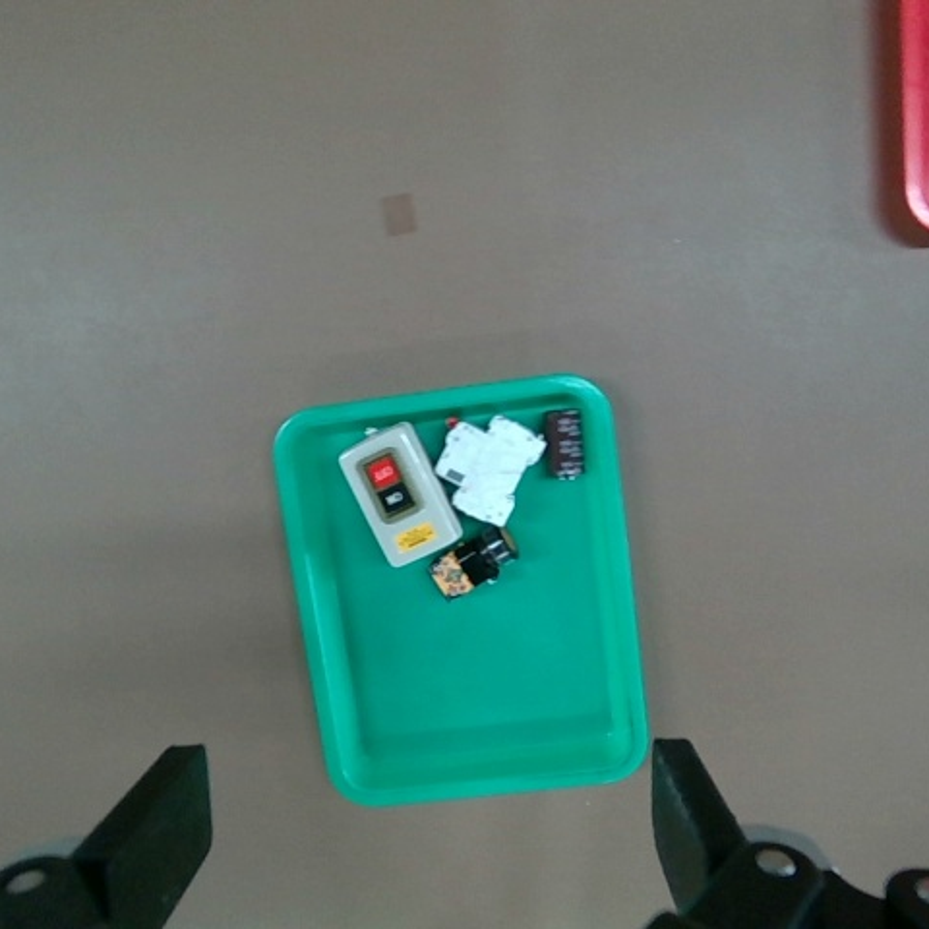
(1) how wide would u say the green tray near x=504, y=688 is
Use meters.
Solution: about 0.261 meters
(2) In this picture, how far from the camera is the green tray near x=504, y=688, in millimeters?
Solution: about 625 millimeters
